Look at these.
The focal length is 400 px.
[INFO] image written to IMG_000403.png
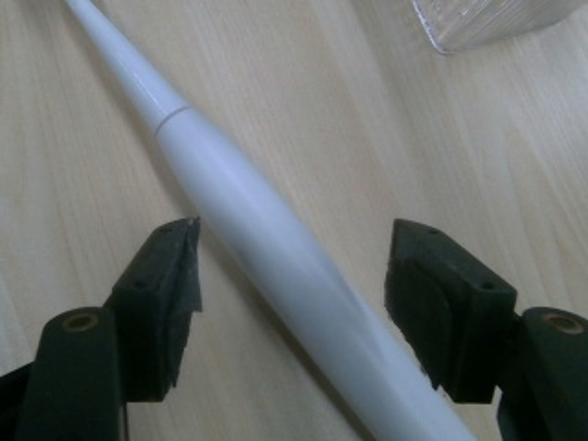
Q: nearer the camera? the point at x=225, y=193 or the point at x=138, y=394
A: The point at x=138, y=394
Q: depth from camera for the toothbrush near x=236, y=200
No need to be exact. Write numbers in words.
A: One hundred twenty-two millimetres
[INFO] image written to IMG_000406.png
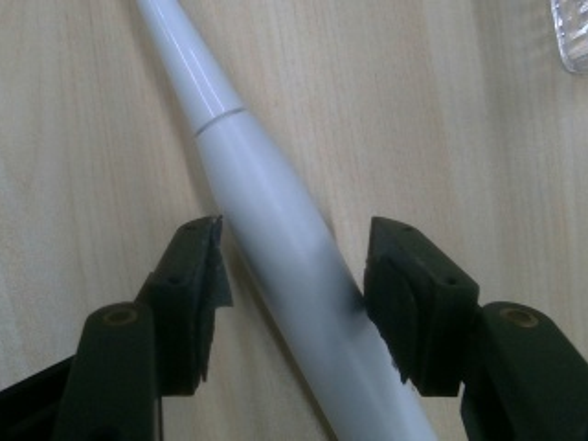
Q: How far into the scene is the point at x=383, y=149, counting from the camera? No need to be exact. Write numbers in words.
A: One hundred thirty millimetres
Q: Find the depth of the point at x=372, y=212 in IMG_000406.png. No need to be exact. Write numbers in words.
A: One hundred thirty millimetres
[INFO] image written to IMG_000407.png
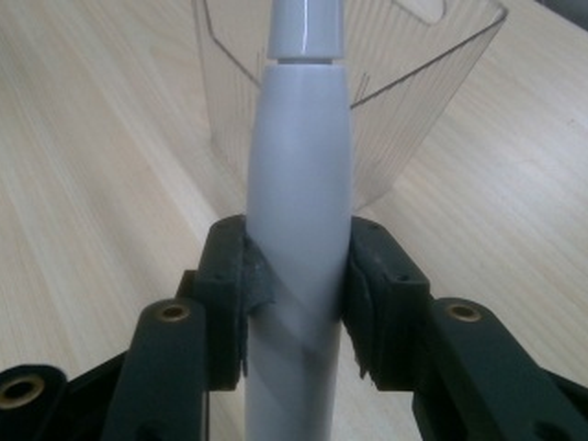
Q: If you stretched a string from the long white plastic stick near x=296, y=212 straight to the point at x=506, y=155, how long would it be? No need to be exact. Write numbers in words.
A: Two hundred fifty-nine millimetres
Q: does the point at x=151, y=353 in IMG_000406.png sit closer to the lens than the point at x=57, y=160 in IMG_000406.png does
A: Yes
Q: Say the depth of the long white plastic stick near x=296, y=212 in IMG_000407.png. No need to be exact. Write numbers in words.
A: Eighty-six millimetres
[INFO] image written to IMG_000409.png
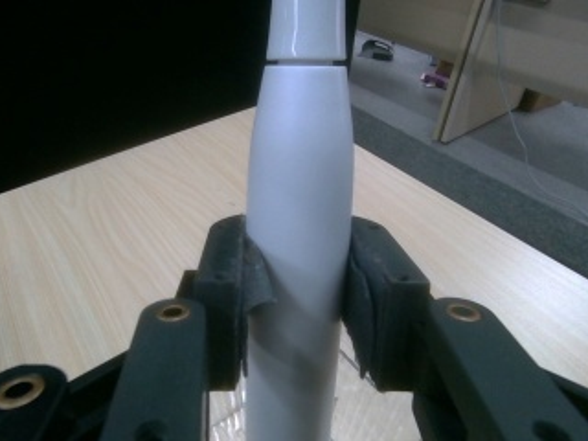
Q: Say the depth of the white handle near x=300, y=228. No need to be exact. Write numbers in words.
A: Eighty-seven millimetres
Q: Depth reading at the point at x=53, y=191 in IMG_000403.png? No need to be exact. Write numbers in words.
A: One hundred twenty-eight millimetres
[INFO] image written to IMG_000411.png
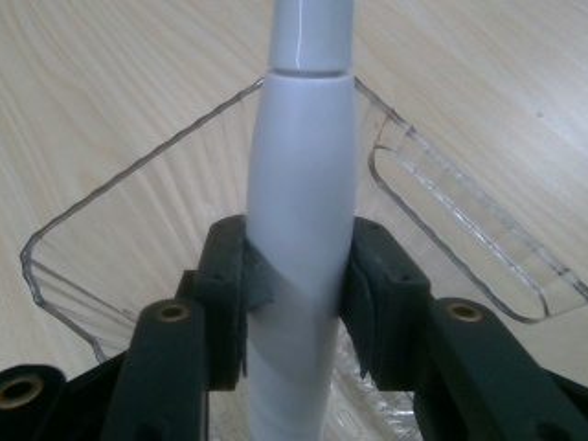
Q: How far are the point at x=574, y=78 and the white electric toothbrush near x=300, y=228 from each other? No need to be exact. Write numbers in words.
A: Two hundred sixty-nine millimetres
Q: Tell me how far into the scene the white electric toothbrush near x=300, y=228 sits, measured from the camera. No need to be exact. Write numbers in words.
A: Eighty-six millimetres
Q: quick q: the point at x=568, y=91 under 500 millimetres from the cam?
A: Yes
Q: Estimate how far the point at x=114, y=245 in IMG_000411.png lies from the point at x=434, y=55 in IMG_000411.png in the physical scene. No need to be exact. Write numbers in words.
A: Two hundred thirty-three millimetres
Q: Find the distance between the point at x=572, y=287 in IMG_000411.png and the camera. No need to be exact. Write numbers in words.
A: Two hundred six millimetres
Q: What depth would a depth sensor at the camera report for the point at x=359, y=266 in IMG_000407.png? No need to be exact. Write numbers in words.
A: Eighty-eight millimetres
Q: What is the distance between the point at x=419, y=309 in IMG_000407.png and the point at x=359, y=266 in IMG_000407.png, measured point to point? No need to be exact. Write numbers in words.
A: Seventeen millimetres
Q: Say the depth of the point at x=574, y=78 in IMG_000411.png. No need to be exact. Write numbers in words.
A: Two hundred sixty-nine millimetres
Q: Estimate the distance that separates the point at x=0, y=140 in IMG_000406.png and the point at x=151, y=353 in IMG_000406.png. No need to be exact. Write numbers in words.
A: Ninety millimetres
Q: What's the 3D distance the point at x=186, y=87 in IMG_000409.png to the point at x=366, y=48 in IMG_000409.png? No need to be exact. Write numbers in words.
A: Two thousand three hundred twenty-one millimetres
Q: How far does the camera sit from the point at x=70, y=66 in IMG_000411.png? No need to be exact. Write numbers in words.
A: Two hundred fifty-four millimetres
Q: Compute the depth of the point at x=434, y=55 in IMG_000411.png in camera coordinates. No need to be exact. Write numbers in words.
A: Two hundred seventy-three millimetres
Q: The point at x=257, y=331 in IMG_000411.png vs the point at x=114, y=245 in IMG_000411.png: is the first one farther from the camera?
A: No
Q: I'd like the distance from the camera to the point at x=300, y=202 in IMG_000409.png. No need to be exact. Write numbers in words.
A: Eighty-five millimetres
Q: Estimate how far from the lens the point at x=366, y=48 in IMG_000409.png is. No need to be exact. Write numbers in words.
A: Two thousand six hundred seventy millimetres
